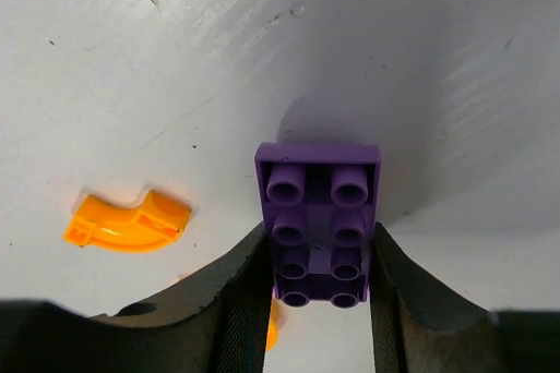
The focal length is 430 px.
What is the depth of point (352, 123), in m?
0.125
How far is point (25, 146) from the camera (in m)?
0.134
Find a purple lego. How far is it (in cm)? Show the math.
Position in the image: (317, 187)
Opposite edges: (264, 224), (373, 226)
Size in the image = sqrt((373 - 264)^2 + (226 - 224)^2) = 109 px
True size: about 3.2 cm
Depth = focal length * true size / size in the image = 430 * 3.2 / 109 = 12.6 cm
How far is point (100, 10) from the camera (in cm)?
10.5
